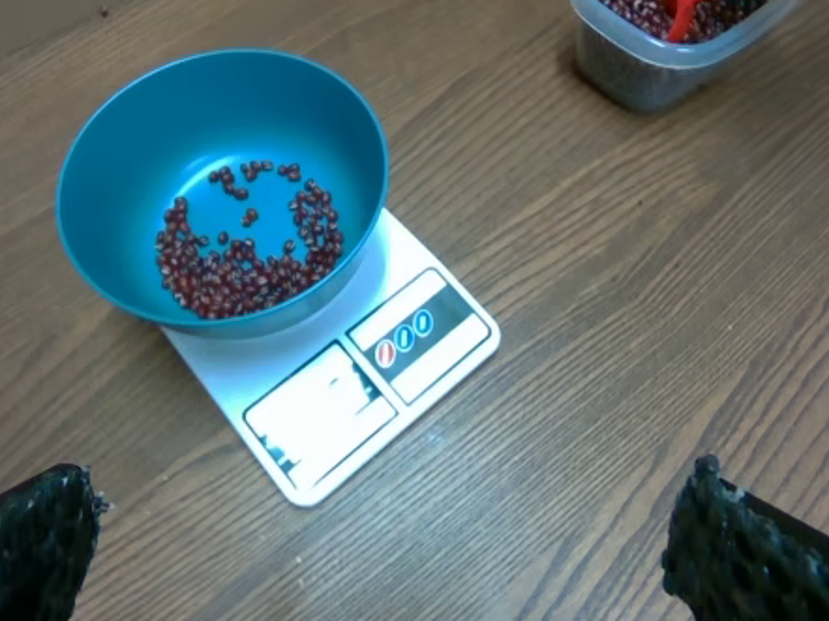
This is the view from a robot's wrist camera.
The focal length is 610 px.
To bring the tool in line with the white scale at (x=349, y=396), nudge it left.
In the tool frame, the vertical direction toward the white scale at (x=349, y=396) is down.
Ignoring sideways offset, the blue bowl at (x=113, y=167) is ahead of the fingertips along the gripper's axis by 10.2in.
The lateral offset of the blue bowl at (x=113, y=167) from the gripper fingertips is 6.0in to the left.
